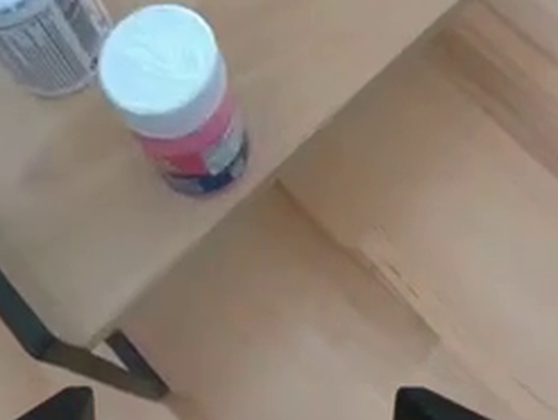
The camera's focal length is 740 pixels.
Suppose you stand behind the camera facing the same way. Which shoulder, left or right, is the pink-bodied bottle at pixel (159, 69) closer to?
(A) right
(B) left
B
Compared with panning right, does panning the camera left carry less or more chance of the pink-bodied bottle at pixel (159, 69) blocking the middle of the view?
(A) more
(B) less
A
